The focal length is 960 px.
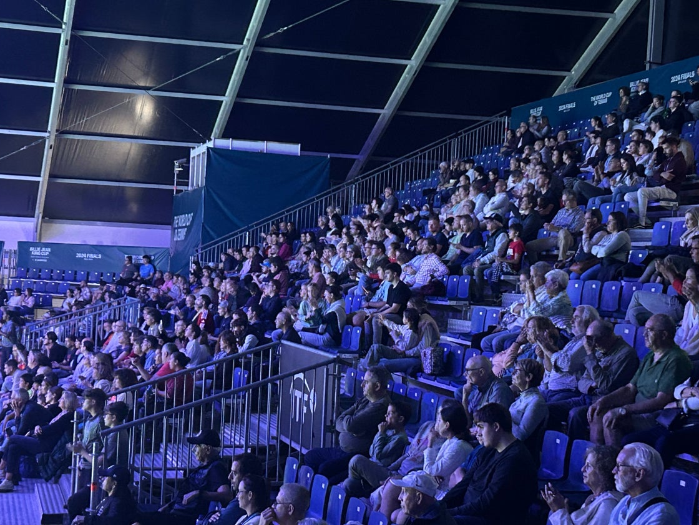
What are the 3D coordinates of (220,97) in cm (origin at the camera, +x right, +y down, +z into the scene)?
(-249, -319, 1846)

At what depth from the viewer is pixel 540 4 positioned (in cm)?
1658

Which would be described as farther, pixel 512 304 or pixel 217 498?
pixel 512 304

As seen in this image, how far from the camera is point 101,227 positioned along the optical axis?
73.8 feet

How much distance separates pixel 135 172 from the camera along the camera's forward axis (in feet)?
67.9

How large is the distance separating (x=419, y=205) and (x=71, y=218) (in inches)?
371

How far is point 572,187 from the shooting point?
1162 centimetres

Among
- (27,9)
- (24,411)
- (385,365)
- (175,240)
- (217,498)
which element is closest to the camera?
(217,498)

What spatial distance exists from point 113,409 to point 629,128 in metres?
8.47

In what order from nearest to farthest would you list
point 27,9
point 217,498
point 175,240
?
point 217,498, point 27,9, point 175,240

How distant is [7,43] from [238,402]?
10.4 meters

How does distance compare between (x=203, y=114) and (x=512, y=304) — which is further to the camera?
(x=203, y=114)

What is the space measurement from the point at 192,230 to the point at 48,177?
426 centimetres

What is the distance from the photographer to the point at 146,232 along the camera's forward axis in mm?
22759

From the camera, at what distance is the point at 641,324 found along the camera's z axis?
6.99m

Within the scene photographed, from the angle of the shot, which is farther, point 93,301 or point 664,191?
point 93,301

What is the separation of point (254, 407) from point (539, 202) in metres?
4.03

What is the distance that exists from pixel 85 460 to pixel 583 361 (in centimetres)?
422

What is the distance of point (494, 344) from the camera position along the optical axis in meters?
7.69

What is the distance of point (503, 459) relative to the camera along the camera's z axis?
16.0 feet

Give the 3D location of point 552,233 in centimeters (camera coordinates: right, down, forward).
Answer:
(220, -31, 1035)

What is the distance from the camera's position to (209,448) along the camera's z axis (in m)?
7.09

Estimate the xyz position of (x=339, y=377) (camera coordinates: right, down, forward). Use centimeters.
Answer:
(-8, 90, 744)
